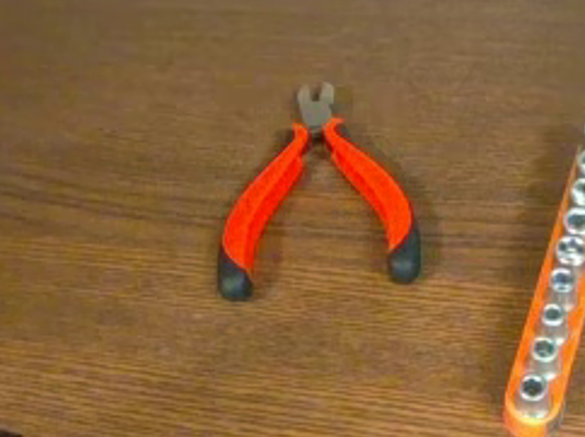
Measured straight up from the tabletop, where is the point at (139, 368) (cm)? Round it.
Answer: Measured up from the tabletop, the point at (139, 368) is at 0 cm.
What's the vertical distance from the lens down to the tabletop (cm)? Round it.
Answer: The camera is 22 cm above the tabletop.
